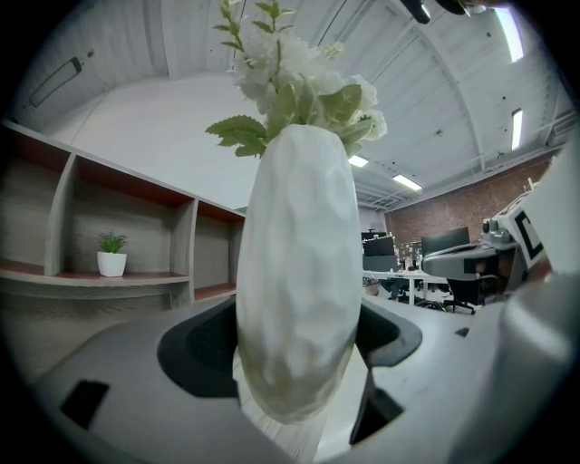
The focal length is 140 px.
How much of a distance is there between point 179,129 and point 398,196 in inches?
213.65

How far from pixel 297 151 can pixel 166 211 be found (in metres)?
0.478

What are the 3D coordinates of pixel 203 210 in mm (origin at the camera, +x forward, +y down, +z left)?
(417, -64, 301)

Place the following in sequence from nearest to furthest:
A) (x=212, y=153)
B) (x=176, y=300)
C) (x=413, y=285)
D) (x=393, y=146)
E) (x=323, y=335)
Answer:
(x=323, y=335) < (x=176, y=300) < (x=212, y=153) < (x=413, y=285) < (x=393, y=146)

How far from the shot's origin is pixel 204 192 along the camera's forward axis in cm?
63.3

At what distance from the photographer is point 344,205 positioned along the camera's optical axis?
6.7 centimetres

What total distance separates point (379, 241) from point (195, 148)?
8.429 ft

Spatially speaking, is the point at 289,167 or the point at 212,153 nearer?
the point at 289,167

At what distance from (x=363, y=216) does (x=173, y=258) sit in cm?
517.5

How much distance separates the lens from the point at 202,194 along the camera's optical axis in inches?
24.71

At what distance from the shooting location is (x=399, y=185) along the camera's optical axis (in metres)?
3.218

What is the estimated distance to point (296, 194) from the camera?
0.063 meters

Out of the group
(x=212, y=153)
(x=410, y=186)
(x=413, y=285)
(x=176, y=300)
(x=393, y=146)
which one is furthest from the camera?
(x=410, y=186)

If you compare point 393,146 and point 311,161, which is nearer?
point 311,161

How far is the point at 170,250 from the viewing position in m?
0.342

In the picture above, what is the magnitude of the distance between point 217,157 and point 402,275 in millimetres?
2370

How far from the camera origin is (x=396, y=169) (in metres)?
2.649

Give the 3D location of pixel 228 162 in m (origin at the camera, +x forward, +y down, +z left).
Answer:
(0.709, -0.389, 0.366)

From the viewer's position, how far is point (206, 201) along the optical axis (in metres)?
0.359

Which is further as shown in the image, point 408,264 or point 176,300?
point 408,264

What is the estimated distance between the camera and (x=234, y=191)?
0.690 metres

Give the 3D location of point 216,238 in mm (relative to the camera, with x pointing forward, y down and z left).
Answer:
(526, 39, 315)
